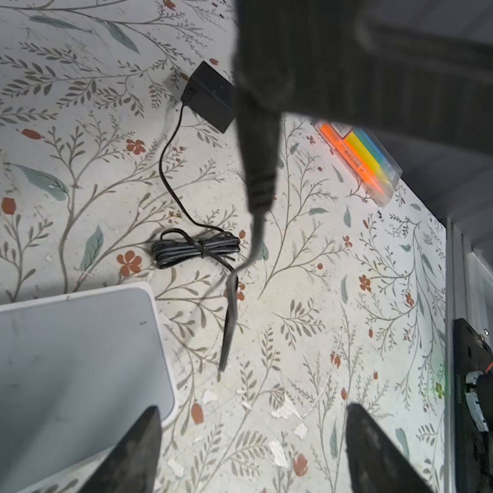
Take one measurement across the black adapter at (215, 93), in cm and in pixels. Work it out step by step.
Real size ≈ 4.0 cm
Edge pixels: (199, 114), (226, 80)
Apparent size = √((226 - 199)² + (114 - 80)²) = 43 px
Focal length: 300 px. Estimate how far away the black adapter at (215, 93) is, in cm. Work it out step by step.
Distance from the camera = focal length × real size / apparent size = 300 × 4.0 / 43 = 27.9 cm
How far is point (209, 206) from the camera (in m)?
0.245
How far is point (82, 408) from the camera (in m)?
0.130
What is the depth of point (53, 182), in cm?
18.4
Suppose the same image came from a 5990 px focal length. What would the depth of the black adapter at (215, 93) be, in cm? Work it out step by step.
Distance from the camera = focal length × real size / apparent size = 5990 × 4.0 / 43 = 557.2 cm
